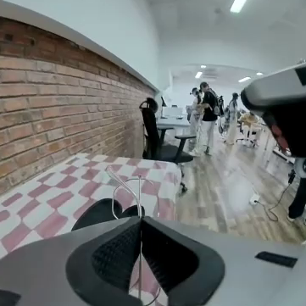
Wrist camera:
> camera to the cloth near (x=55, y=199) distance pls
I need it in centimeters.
about 33.3 centimeters
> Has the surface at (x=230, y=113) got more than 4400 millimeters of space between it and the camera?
no
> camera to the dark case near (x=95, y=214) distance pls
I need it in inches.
about 10.7 inches
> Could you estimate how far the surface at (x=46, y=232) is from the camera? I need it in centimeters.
about 22.1 centimeters
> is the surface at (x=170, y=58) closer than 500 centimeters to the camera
yes
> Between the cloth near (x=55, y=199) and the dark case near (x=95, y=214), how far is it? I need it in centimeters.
about 18.8 centimeters
